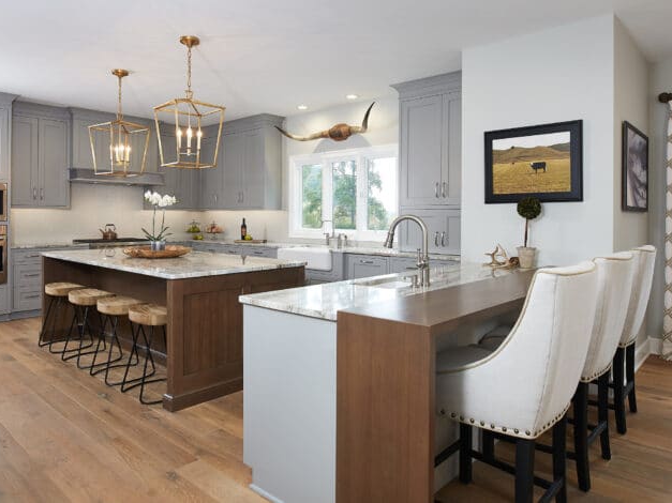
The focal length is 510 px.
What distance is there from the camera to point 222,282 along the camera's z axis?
3.42 m

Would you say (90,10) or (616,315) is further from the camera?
(90,10)

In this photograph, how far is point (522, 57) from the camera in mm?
3821

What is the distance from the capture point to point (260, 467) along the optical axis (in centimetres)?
223

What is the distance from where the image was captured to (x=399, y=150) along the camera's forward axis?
5.28m

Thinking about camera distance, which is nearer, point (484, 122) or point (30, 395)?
point (30, 395)

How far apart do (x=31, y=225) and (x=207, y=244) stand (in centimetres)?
227

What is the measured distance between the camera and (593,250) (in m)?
3.56

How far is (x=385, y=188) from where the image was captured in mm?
5935

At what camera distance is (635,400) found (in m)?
3.25

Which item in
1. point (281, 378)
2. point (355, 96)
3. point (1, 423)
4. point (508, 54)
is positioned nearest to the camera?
point (281, 378)

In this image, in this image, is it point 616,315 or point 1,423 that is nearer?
point 616,315

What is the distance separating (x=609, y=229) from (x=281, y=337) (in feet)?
8.33

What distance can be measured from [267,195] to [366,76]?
241 cm

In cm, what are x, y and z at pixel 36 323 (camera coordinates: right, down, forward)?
(-342, 83, 567)

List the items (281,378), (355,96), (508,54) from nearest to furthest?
(281,378) < (508,54) < (355,96)

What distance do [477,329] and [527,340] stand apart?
1.01m

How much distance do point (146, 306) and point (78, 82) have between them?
9.79ft

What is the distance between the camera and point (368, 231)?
6.10m

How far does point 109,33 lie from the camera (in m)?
3.76

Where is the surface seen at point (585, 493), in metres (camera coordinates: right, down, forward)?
(1.12, 1.09, 2.30)

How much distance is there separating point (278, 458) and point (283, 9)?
9.09ft

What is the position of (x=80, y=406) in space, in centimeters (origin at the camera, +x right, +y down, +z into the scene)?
(-165, 100, 322)
